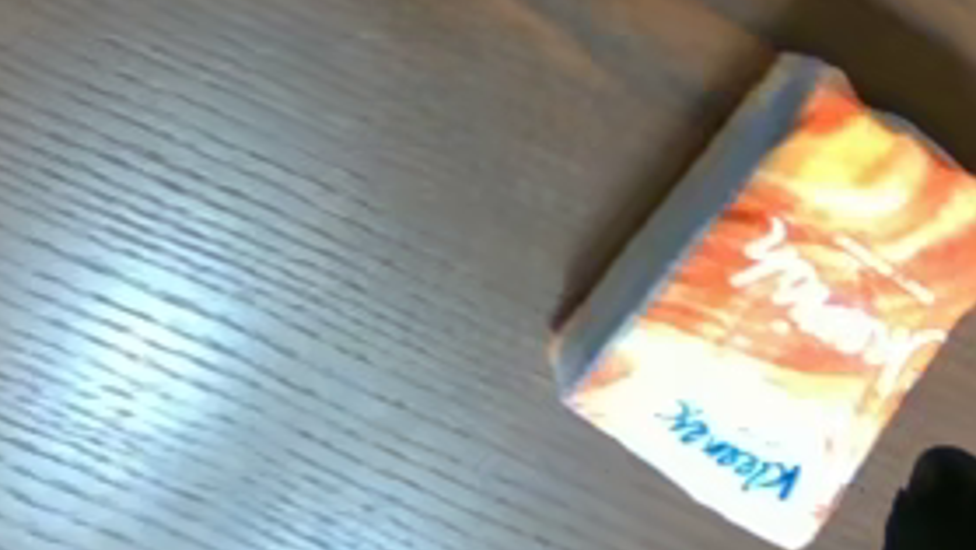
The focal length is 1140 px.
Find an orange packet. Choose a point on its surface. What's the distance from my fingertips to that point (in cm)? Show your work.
Where the fingertips would meet: pixel (365, 509), depth ≈ 9.5 cm
Orange packet: pixel (760, 327), depth ≈ 18.7 cm
Forward = object depth - fingertip depth = 18.7 - 9.5 = 9.2 cm
Right of the fingertips ≈ 6.4 cm
Down from the fingertips ≈ 0.3 cm
Straight-line distance = √(forward² + right² + down²) = √(9.2² + 6.4² + 0.3²) = 11.2 cm
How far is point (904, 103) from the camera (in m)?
0.21
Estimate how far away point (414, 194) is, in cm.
22.1
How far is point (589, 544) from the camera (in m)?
0.23
